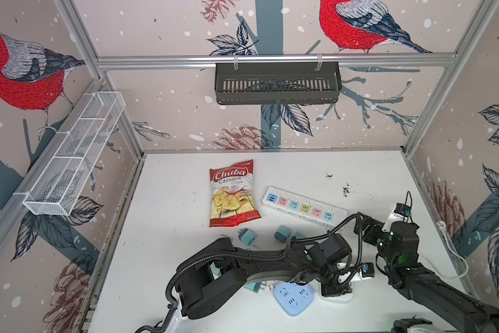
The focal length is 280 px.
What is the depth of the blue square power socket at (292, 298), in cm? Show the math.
Edge pixels: (273, 296), (312, 301)
Actual span: about 11.2 cm
Span in pixels = sqrt((312 - 273)^2 + (301 - 296)^2) = 39 px
Depth = focal length * actual span / span in pixels = 280 * 11.2 / 39 = 80.4 cm
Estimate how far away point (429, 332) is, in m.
0.600
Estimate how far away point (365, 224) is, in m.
0.812
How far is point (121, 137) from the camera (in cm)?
116.4
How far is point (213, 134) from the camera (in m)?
1.225
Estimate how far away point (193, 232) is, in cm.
99.5
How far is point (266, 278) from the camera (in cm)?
55.9
